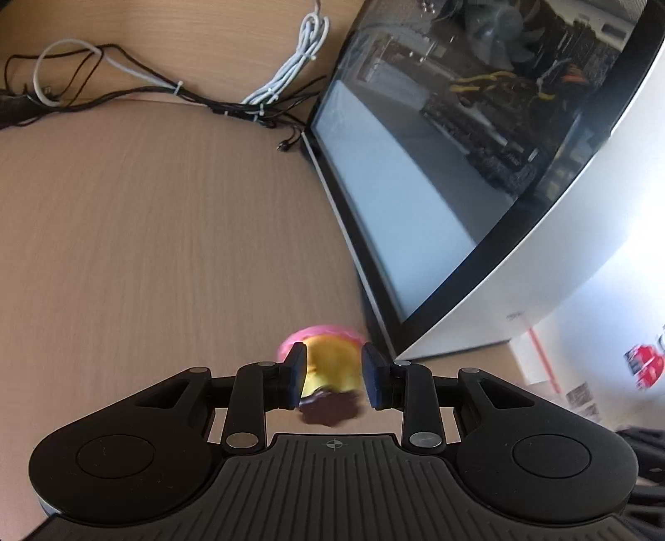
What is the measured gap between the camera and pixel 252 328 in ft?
0.70

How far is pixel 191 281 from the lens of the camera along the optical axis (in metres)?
0.22

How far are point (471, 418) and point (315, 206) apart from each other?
30.1 cm

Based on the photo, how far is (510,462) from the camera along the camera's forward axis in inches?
1.89

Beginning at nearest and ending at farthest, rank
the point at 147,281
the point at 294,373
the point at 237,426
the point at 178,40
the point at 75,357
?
the point at 237,426 < the point at 294,373 < the point at 75,357 < the point at 147,281 < the point at 178,40

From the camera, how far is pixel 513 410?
0.215ft

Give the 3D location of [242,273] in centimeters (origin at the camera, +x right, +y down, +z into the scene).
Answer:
(-7.3, -0.3, 24.1)

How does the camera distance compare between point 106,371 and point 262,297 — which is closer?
point 106,371

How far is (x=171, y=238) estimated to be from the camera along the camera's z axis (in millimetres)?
232

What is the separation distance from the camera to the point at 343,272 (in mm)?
291

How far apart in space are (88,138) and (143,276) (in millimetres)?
247

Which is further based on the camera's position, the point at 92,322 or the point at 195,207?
the point at 195,207

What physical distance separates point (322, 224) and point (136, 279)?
196 mm

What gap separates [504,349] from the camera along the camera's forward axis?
32.5 centimetres

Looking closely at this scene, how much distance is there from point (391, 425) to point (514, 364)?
0.687 ft

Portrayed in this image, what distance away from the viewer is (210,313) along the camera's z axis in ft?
0.68

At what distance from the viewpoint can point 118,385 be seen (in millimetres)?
146

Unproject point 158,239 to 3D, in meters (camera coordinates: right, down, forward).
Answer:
(-0.144, -0.031, 0.225)

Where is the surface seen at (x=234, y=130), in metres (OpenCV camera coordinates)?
(-0.142, -0.210, 0.392)

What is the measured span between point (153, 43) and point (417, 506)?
0.57 meters

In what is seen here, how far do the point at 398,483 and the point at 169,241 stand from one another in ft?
0.80

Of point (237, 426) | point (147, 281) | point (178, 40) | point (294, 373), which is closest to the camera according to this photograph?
point (237, 426)

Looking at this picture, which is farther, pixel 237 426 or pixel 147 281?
pixel 147 281
